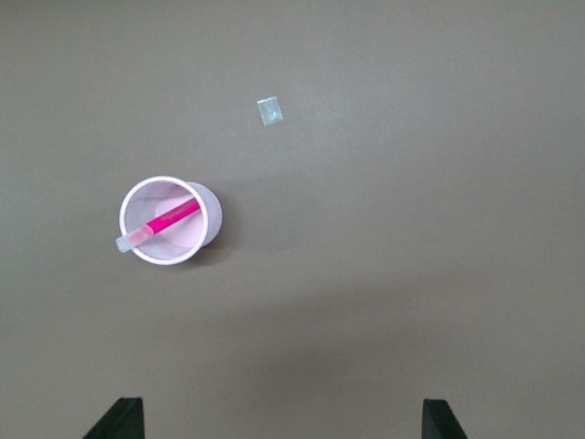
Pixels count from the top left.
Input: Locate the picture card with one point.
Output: I don't see any picture card in this image.
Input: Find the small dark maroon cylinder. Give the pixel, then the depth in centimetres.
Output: I can't spot any small dark maroon cylinder.
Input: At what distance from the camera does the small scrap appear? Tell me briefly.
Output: The small scrap lies at roughly 56.0cm from the camera.
